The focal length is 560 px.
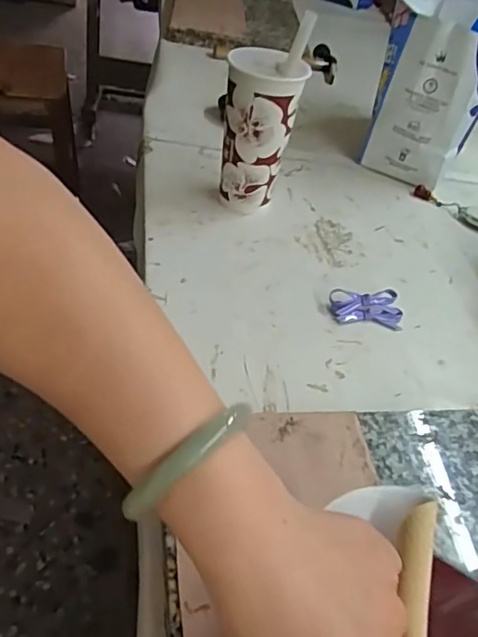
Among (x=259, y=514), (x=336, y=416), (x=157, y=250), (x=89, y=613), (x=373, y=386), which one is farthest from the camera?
(x=89, y=613)

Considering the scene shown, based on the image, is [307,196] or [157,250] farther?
[307,196]

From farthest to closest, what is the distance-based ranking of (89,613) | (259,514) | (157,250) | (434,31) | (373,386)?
(89,613) > (434,31) > (157,250) > (373,386) > (259,514)

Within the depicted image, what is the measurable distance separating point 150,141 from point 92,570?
0.76 meters

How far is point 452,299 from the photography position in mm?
626

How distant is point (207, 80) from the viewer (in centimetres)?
94.5

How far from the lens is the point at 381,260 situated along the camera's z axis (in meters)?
0.66

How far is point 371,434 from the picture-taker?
1.430 ft

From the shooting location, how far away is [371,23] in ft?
5.19

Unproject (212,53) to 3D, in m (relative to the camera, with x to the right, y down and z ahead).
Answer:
(-0.051, -0.514, 1.092)

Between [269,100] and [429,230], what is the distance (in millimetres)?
277

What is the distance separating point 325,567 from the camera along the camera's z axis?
0.23 meters

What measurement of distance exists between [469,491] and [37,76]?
1.43 meters

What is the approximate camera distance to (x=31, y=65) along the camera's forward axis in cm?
142.8

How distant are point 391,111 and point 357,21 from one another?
40.11 inches

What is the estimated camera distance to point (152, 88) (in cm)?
91.5

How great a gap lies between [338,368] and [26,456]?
2.878ft

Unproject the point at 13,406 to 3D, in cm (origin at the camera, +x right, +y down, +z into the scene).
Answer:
(-50.3, 19.7, 127.7)

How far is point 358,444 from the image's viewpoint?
426 mm

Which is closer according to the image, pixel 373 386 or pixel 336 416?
pixel 336 416

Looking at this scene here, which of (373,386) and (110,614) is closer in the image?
(373,386)

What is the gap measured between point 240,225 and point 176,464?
47.2 cm

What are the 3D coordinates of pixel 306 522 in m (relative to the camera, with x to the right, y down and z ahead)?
(0.029, 0.087, 0.241)
